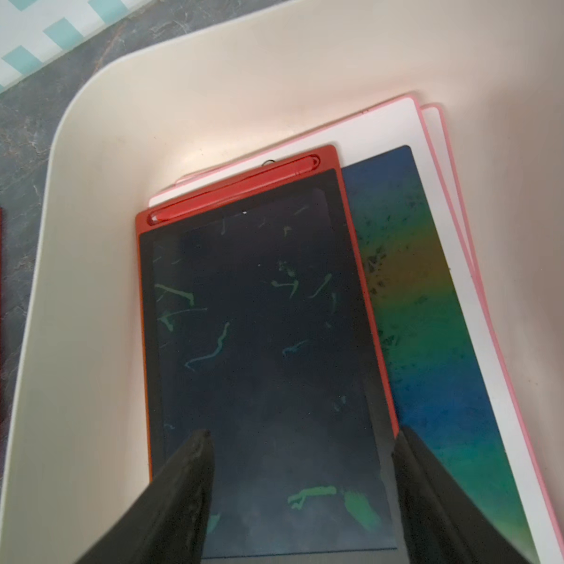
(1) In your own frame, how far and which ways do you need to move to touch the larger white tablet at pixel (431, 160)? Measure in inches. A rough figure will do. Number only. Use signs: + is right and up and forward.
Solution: 3, 2, 5
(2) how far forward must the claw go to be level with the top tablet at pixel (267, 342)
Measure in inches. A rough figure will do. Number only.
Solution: 3
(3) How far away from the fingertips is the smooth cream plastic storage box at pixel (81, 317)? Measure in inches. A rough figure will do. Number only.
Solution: 6
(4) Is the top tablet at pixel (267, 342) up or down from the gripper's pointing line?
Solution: down
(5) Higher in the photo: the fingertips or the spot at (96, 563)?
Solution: the fingertips
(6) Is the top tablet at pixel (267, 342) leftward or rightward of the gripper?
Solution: left
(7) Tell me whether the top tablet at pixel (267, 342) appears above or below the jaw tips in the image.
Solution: above
